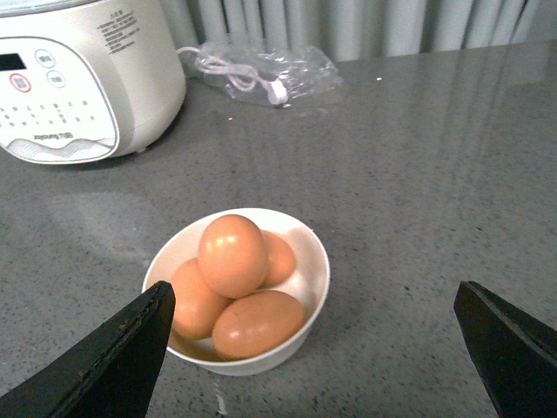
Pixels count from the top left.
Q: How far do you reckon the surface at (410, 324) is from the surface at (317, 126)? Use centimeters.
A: 27.9 cm
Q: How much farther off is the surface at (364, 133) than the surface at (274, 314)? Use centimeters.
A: 21.5 cm
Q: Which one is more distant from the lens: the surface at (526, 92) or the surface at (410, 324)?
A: The surface at (526, 92)
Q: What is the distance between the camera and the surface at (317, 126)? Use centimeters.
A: 43.6 cm
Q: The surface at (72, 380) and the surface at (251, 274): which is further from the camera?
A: The surface at (251, 274)
